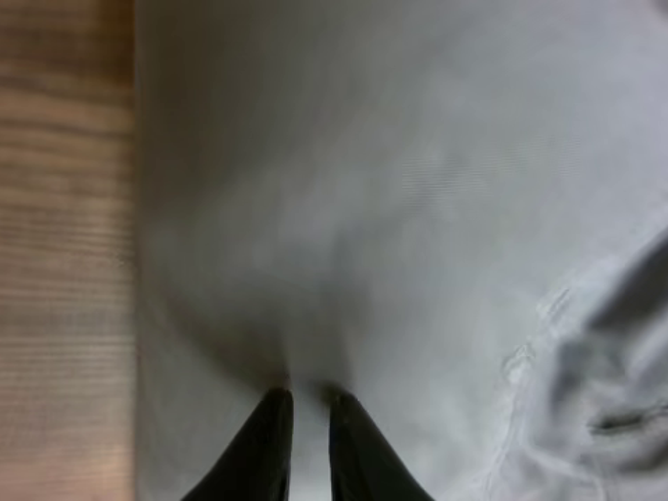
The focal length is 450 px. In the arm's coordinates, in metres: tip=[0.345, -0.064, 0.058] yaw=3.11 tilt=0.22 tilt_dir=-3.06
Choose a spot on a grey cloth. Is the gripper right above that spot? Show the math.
Grey cloth: pixel (429, 162)
Spot straight below the gripper: (268, 270)
Error right in the image: about 0.055 m
Error up in the image: about 0.035 m
Image right, in the arm's axes = (cos(yaw), sin(yaw)) = (cos(3.11), sin(3.11)) = (-1.000, 0.032)
Image up, in the arm's axes = (-sin(yaw), cos(yaw)) = (-0.032, -1.000)
Move = error right * image right + error up * image up = 0.055 * (-1.000, 0.032) + 0.035 * (-0.032, -1.000) = (-0.056, -0.033) m
Target = tip + move = (0.345, -0.064) + (-0.056, -0.033) = (0.289, -0.097) m
Length of the move = sqrt((-0.056)^2 + (-0.033)^2) = 0.065 m
Lined up (within 0.02 m)? 0.065 >= 0.02, so no
